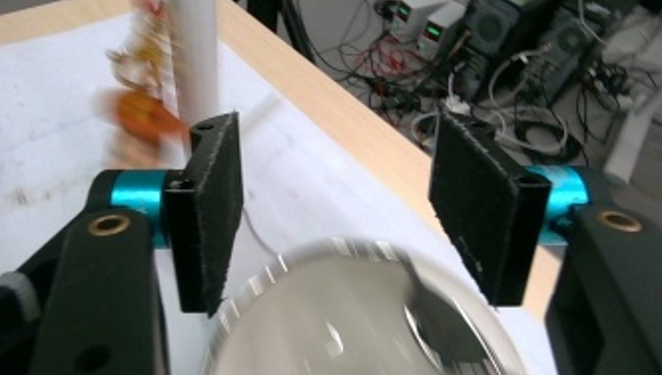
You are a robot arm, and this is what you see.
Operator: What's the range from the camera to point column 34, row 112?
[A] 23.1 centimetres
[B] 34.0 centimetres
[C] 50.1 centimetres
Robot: B
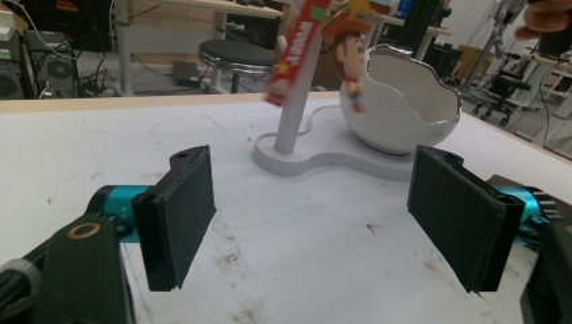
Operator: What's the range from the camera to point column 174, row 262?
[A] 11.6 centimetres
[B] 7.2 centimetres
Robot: B
